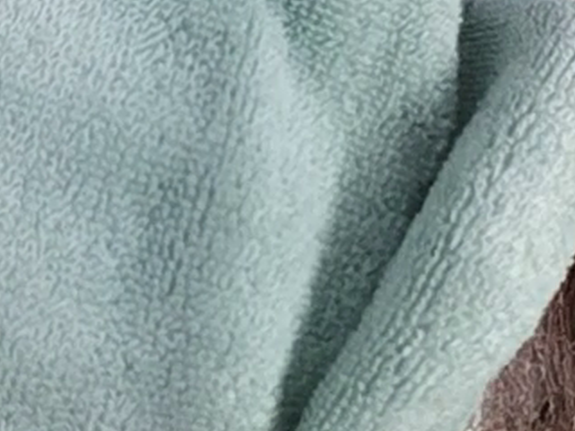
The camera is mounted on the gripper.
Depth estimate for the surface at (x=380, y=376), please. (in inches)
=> That's 3.3 inches.
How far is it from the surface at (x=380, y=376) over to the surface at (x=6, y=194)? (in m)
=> Approximately 0.055 meters.
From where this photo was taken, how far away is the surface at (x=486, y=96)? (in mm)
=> Roughly 88 millimeters from the viewpoint.
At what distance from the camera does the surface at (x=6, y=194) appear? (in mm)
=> About 73 millimeters from the camera.
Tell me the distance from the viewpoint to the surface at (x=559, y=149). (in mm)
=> 82 millimeters.
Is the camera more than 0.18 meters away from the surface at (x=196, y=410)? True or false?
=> False
